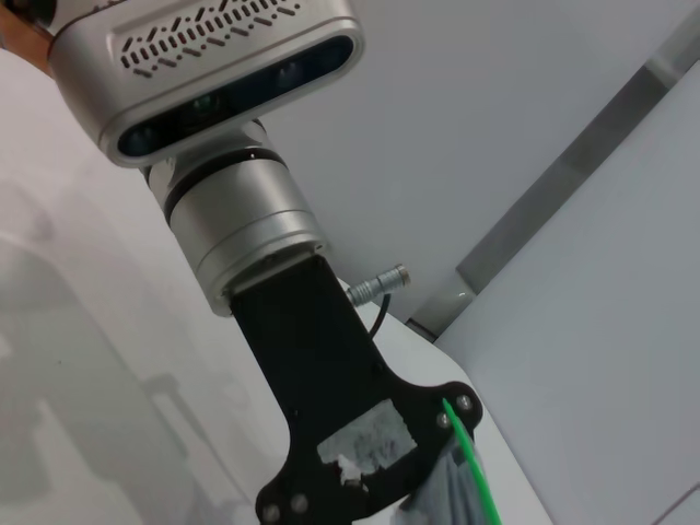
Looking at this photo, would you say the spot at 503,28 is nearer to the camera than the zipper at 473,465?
nope
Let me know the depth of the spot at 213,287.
0.223 metres
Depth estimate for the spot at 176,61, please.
0.161 metres
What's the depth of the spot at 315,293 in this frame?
0.218 metres
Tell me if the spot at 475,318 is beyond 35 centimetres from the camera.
yep
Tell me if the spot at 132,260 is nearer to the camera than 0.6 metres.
yep
